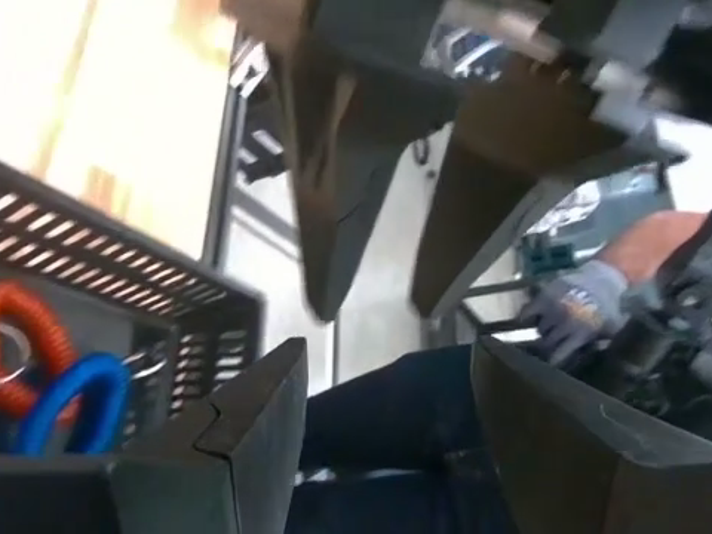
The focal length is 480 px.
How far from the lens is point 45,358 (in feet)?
0.644

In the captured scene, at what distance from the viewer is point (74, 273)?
7.95 inches

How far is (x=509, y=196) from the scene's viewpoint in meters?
0.132

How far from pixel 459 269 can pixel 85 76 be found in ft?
0.721

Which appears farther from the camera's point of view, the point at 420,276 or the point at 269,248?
the point at 269,248

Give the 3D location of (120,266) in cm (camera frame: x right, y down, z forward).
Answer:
(-10.0, 0.0, 20.3)

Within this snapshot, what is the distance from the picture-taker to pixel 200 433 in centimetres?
6.2

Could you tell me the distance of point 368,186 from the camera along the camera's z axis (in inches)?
4.20

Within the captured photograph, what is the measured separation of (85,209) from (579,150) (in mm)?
161

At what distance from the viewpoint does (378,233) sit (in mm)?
2564

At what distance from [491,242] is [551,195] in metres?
0.020

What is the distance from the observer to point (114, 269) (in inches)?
8.05

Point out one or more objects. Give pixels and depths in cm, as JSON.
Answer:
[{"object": "black bin", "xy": [97, 300], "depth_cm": 22.3}]

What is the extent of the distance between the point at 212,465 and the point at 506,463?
59 millimetres

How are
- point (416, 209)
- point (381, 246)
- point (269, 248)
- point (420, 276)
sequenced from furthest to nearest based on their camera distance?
1. point (416, 209)
2. point (381, 246)
3. point (269, 248)
4. point (420, 276)

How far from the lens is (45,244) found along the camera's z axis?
180 millimetres

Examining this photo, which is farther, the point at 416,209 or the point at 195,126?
the point at 416,209

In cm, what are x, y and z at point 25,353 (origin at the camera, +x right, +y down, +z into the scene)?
(-13.3, 3.5, 19.0)
